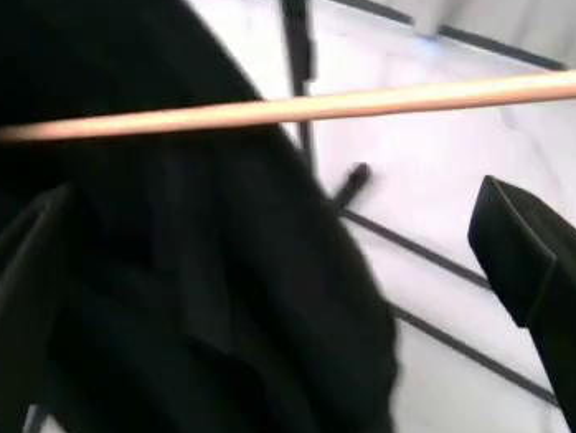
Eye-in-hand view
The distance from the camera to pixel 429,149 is 1.3 metres.
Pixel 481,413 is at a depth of 1.0 metres.
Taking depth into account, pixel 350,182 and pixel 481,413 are 0.5 metres apart.
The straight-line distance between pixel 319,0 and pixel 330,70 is 0.3 metres.
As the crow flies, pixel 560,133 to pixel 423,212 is 0.4 metres.
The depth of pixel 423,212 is 1.2 metres.
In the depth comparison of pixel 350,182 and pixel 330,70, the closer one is pixel 350,182.
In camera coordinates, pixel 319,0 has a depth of 1.7 metres.
